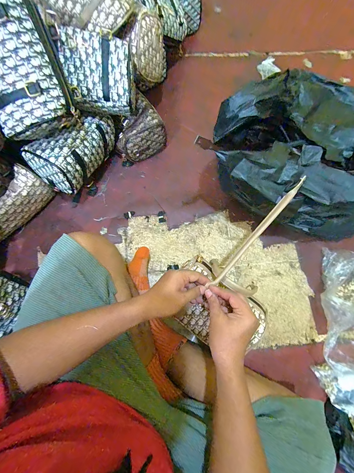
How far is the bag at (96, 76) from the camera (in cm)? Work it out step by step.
Endpoints: (87, 30), (87, 111)
True size ≈ 19.0 cm
Size in pixels = 111 - 30 = 81 px
Focal length ≈ 210 px
Depth = focal length × true size / size in pixels = 210 × 19.0 / 81 = 49.3 cm
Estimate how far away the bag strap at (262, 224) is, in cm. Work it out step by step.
Endpoints: (306, 176), (211, 285)
True size ≈ 28.2 cm
Size in pixels = √((306 - 211)² + (285 - 176)²) = 145 px
Depth = focal length × true size / size in pixels = 210 × 28.2 / 145 = 40.8 cm
